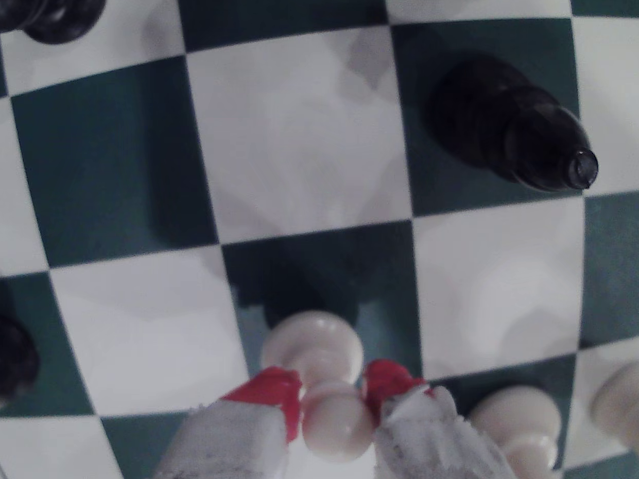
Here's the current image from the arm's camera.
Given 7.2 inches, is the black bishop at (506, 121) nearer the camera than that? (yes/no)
yes
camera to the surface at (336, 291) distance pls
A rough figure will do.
5 inches
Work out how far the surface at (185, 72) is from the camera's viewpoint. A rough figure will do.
4 inches
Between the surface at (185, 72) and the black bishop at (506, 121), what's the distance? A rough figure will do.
2 inches
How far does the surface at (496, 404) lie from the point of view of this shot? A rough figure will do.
5 inches
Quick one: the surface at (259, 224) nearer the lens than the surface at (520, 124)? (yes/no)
no
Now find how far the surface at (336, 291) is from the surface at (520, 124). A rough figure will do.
2 inches
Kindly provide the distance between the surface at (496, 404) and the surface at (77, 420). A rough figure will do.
4 inches
